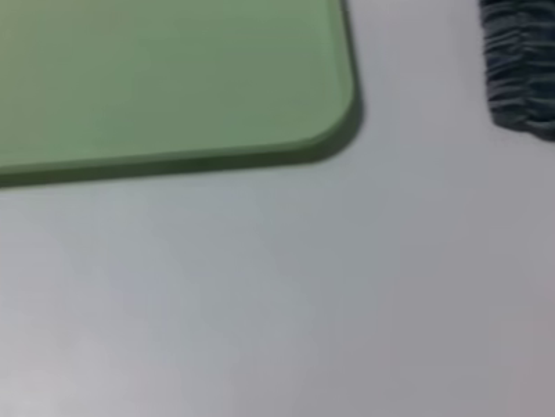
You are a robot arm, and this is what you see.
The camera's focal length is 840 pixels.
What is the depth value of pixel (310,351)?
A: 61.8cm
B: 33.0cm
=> B
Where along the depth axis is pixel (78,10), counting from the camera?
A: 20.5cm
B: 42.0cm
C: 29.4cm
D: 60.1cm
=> B
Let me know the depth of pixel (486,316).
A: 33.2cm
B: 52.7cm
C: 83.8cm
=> A
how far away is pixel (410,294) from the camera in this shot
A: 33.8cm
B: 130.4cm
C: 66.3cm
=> A
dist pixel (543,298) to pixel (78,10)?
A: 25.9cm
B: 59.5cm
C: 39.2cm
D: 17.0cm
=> A
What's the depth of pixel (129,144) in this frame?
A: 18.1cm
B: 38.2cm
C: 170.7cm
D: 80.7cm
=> B
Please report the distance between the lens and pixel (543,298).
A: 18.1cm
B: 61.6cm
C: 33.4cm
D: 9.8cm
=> C
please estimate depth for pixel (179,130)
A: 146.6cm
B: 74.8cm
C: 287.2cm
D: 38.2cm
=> D
